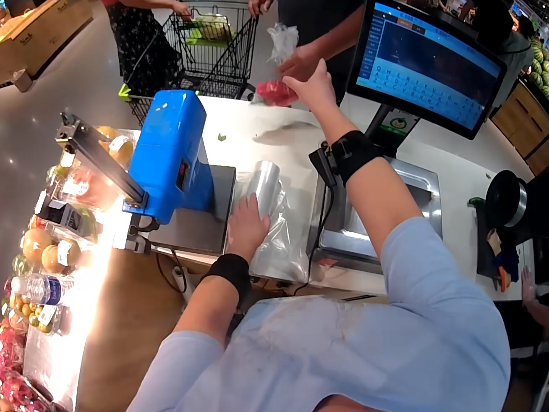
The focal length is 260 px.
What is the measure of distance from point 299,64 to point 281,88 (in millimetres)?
102

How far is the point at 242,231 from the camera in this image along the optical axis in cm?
58.3

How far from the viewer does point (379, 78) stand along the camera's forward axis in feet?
1.580

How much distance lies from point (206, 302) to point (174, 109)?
0.327 metres

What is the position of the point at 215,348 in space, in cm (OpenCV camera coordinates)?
(-7.3, 19.3, 30.4)

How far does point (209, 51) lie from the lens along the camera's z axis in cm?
145.8

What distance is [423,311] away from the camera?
8.75 inches

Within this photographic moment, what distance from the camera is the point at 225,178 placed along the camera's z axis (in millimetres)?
702

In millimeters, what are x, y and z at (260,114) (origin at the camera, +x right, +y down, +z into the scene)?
(-41, -310, 838)

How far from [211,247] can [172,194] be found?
27.0 centimetres

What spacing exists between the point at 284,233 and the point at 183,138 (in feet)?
1.277

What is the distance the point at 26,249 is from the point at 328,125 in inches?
29.09

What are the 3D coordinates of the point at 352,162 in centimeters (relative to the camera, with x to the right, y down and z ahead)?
(12.7, -6.9, 40.0)

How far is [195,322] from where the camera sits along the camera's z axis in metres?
0.343

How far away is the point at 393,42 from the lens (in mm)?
1370

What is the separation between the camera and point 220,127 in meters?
0.831

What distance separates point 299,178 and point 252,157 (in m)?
0.165

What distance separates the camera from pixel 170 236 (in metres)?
0.633
